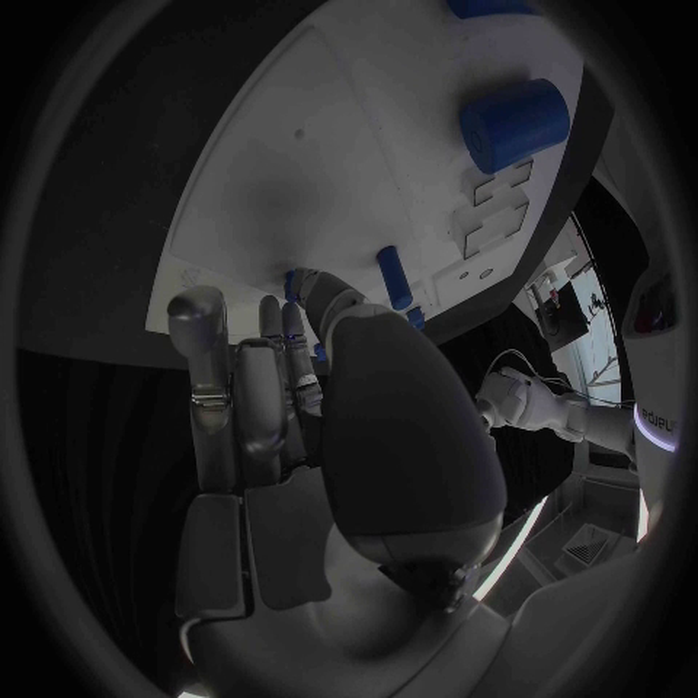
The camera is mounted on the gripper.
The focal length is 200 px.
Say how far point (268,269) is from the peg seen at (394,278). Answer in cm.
Estimated: 8.3 centimetres.

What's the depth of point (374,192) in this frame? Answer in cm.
Maybe 9.0 centimetres.

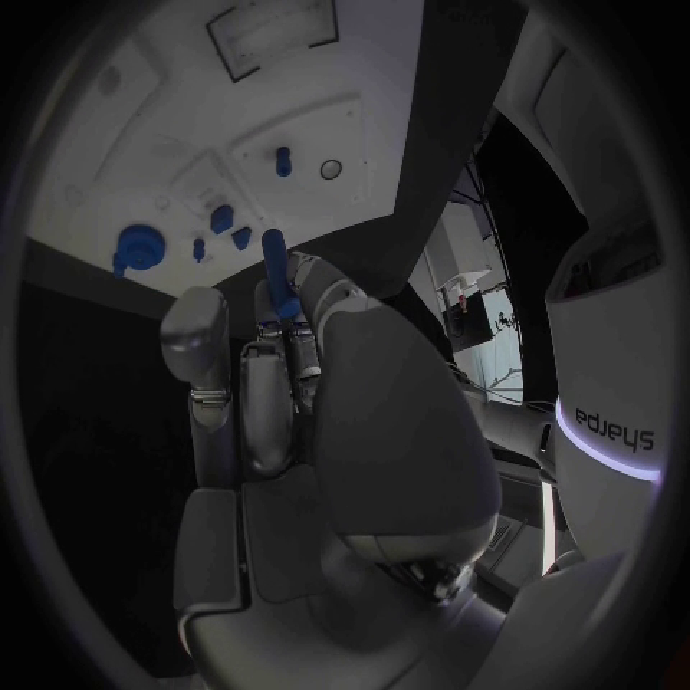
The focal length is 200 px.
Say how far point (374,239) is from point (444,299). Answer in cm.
Estimated: 152.6 centimetres.

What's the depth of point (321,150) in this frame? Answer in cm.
Maybe 14.0 centimetres.

